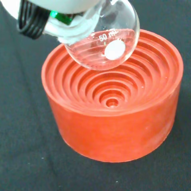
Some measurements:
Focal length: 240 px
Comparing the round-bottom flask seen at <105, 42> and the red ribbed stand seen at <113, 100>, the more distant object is the red ribbed stand.
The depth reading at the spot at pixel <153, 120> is 14.7 cm.
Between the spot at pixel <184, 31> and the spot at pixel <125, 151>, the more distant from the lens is the spot at pixel <184, 31>.
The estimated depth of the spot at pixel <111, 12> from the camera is 13.8 cm.
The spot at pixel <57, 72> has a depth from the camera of 17.8 cm.
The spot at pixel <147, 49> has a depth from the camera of 18.4 cm.
